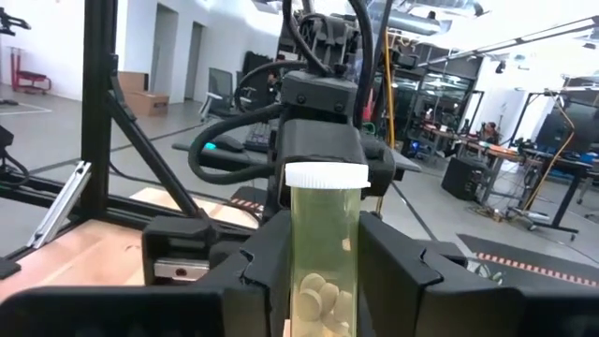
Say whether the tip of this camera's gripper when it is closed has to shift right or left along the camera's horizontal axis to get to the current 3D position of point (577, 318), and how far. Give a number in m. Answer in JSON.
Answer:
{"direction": "right", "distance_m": 0.023}

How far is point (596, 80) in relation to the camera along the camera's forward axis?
417.0 cm

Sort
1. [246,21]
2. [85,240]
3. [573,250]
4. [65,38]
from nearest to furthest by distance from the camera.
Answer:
1. [85,240]
2. [573,250]
3. [65,38]
4. [246,21]

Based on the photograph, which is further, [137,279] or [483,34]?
[483,34]

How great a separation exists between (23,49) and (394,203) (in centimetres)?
550.8

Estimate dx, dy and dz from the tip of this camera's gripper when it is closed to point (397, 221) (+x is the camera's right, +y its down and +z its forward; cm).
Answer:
(103.1, 51.0, 305.3)

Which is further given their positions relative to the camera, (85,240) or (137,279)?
(85,240)

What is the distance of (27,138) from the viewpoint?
2.909 meters

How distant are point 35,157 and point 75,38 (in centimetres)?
271.8

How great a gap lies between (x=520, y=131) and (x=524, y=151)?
967 millimetres

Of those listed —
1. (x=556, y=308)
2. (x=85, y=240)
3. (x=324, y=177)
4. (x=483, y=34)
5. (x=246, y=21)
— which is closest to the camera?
(x=556, y=308)

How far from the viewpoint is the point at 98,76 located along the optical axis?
48.0 centimetres

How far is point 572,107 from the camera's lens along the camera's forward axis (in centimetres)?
382.1

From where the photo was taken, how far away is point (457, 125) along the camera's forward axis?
5.293m

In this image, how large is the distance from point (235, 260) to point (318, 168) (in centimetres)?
3.5

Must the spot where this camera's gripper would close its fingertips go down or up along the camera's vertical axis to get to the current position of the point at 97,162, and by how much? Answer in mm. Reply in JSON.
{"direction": "up", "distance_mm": 33}

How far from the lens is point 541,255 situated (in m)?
3.052

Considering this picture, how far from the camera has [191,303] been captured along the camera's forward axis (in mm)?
35

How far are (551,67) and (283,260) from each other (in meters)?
6.167

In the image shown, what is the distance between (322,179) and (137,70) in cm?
590.5

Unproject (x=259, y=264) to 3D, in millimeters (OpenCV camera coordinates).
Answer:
(-8, 21, 66)

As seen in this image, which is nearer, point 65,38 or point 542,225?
point 542,225

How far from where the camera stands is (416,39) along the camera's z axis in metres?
5.357

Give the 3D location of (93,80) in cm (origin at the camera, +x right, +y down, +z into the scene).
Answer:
(-32.8, -14.5, 48.0)

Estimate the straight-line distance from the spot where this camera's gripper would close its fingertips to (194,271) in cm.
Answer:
10.2

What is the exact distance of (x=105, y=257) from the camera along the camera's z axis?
459mm

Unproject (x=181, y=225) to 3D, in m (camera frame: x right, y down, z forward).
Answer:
(-0.068, 0.032, 0.177)
